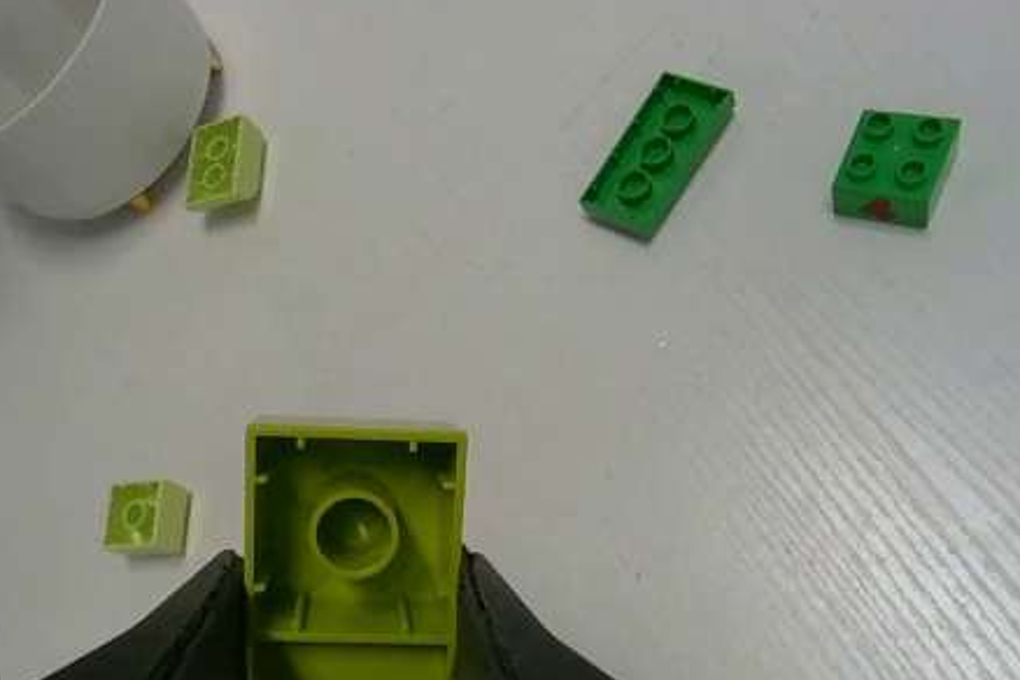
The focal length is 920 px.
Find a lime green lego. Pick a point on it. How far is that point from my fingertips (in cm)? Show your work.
Where the fingertips would meet: pixel (353, 576), depth ≈ 14.9 cm
Lime green lego: pixel (352, 501), depth ≈ 13.6 cm
Ahead = object depth - fingertip depth = 13.6 - 14.9 = -1.3 cm
Right of the fingertips ≈ 0.0 cm
Down from the fingertips ≈ -1.3 cm
Straight-line distance = √(ahead² + right² + down²) = √((-1.3)² + 0.0² + (-1.3)²) = 1.8 cm
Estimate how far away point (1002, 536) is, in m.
0.282
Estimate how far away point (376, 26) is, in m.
0.467
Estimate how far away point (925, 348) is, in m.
0.307
